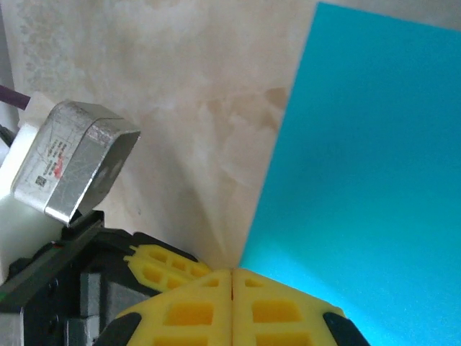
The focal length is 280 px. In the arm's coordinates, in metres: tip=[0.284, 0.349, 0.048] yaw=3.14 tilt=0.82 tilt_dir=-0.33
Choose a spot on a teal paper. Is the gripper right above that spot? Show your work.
Teal paper: pixel (356, 227)
Going straight down, the gripper lands at: (293, 248)
Gap right in the picture ≈ 0.025 m
Gap up in the picture ≈ 0.016 m
Picture right, in the arm's axes = (cos(yaw), sin(yaw)) = (cos(3.14), sin(3.14)) = (-1.000, 0.002)
Picture up, in the arm's axes = (-sin(yaw), cos(yaw)) = (-0.002, -1.000)
Move = gap right × picture right + gap up × picture up = 0.025 × (-1.000, 0.002) + 0.016 × (-0.002, -1.000) = (-0.025, -0.016) m
New position = tip + move = (0.284, 0.349) + (-0.025, -0.016) = (0.259, 0.333) m
Distance to move = √((-0.025)² + (-0.016)²) = 0.030 m
Lined up (within 0.02 m)? 0.030 ≥ 0.02, so no
